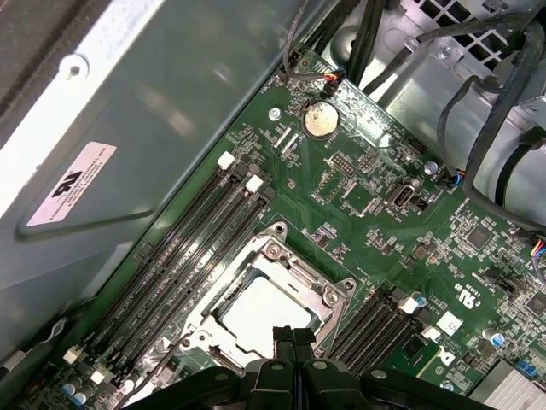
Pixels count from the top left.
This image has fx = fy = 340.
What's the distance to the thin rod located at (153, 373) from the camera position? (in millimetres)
213
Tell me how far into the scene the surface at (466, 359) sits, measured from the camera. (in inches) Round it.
8
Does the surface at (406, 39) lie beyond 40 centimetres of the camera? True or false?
false
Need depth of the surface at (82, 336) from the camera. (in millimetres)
211
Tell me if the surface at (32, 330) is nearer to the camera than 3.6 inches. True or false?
false
